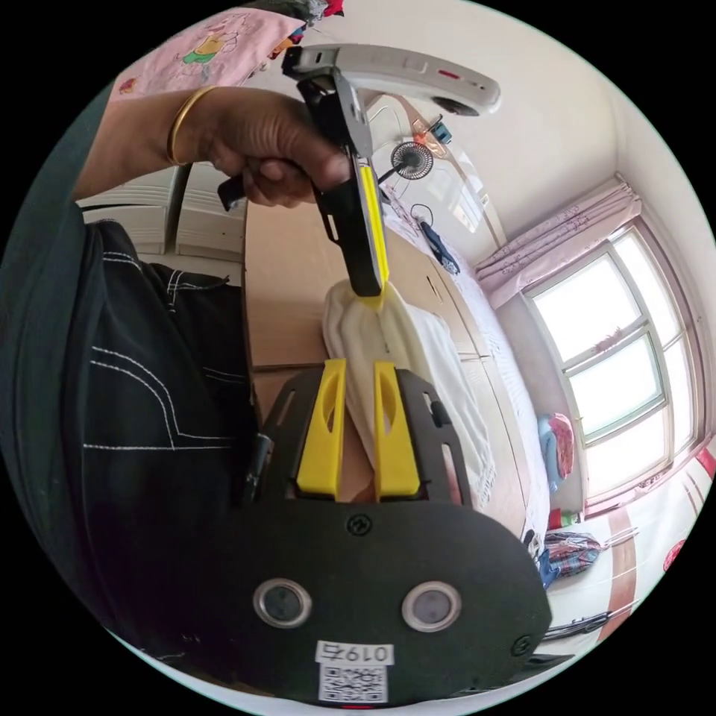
<question>Point column 362, row 455: more than 20 cm from the lens or not? True or false?</question>
<answer>True</answer>
<question>Point column 431, row 180: more than 300 cm from the lens or not? True or false?</question>
<answer>False</answer>
<question>Point column 460, row 380: more than 100 cm from the lens or not? True or false?</question>
<answer>False</answer>
<question>Point column 415, row 262: more than 200 cm from the lens or not? True or false?</question>
<answer>False</answer>
<question>Point column 227, row 473: more than 9 cm from the lens or not? True or false?</question>
<answer>True</answer>
